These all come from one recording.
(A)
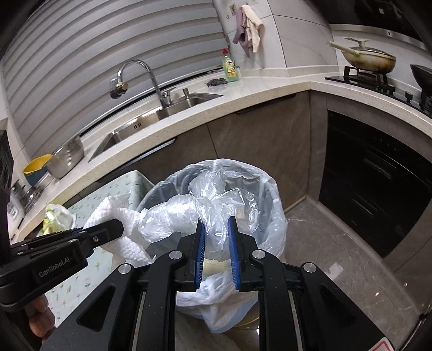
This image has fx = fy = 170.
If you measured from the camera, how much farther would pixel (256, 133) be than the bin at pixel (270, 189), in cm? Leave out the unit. 35.4
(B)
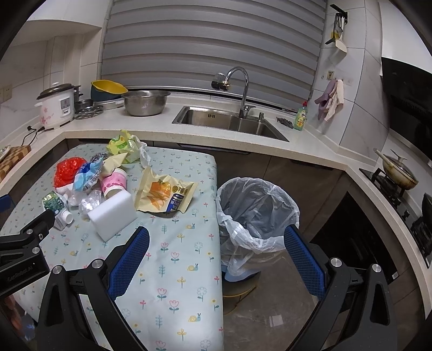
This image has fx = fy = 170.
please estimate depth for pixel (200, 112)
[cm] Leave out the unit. 103.2
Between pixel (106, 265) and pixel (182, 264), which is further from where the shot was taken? pixel (182, 264)
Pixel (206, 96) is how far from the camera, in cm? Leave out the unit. 107.4
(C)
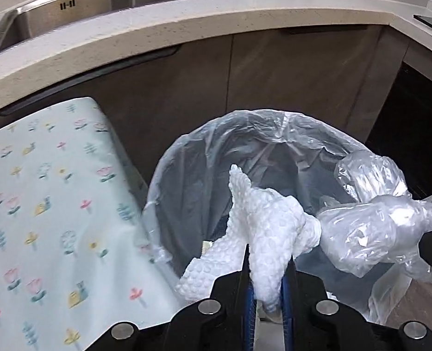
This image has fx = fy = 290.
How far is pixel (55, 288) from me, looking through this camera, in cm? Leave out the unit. 18.6
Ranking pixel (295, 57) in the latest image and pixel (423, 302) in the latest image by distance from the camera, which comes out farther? pixel (423, 302) in the latest image
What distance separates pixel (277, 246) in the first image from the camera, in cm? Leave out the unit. 17.5
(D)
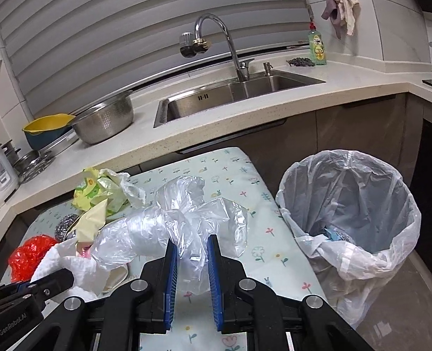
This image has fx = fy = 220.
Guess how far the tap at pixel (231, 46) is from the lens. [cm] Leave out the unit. 81.7
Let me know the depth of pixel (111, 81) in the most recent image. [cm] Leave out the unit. 93.2
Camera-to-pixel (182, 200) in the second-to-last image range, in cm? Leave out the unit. 31.5
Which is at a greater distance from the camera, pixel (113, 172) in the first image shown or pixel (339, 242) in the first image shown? pixel (339, 242) in the first image shown
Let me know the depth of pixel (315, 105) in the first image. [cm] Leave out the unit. 61.1
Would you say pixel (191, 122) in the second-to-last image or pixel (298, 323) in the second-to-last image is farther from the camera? pixel (191, 122) in the second-to-last image
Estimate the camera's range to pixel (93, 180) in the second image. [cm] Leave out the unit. 32.1
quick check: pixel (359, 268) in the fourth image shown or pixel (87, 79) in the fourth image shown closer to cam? pixel (359, 268) in the fourth image shown
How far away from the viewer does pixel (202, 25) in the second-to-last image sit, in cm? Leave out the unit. 39.4
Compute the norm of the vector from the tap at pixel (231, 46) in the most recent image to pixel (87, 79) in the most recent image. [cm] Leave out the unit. 71.4
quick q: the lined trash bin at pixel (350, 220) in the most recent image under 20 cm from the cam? no
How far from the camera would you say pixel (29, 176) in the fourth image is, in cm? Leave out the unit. 65.9
